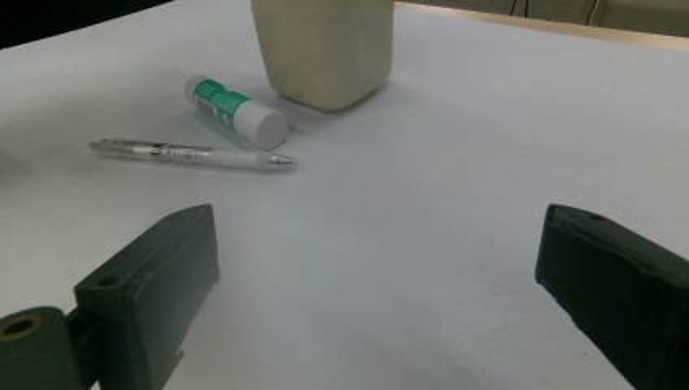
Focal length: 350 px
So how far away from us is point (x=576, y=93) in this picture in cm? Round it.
26 cm.

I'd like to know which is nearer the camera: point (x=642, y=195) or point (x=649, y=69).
Point (x=642, y=195).

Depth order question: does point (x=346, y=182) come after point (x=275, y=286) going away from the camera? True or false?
True.

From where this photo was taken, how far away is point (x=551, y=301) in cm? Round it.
14 cm.

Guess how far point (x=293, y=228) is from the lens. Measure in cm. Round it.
18 cm.

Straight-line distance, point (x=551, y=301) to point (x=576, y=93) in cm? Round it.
19 cm.

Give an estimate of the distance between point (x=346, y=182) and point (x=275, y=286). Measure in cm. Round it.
7 cm.

